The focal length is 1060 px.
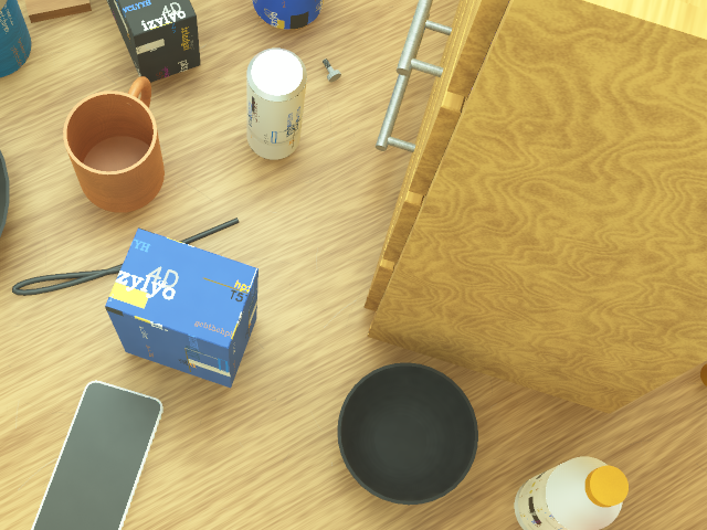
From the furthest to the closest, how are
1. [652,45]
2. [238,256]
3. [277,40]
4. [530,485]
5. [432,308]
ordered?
[277,40]
[238,256]
[530,485]
[432,308]
[652,45]

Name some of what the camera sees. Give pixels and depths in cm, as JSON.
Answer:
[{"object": "bowl", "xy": [408, 433], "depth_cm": 97.4}, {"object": "mug", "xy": [115, 146], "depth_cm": 103.5}, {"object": "can", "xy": [275, 103], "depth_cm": 93.0}]

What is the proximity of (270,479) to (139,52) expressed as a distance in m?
0.42

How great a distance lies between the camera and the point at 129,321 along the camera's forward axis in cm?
85.3

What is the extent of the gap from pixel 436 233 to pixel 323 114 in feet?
1.27

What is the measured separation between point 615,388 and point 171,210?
446 millimetres

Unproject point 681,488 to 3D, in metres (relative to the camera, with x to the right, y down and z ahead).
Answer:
(0.305, 0.208, 0.987)

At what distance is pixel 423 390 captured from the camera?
3.187ft

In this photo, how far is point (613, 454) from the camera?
99.1 cm

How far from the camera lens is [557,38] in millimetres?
469

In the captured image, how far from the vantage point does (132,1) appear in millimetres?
982

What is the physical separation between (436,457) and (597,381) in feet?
0.53

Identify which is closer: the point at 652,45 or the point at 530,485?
the point at 652,45

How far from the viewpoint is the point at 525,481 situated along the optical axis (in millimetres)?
975

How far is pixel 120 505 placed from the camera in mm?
926

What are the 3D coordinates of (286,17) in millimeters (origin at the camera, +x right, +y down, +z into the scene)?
(-67, -250, 1070)

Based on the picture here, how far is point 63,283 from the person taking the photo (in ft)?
3.23

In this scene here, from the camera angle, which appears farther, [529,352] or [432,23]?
[432,23]
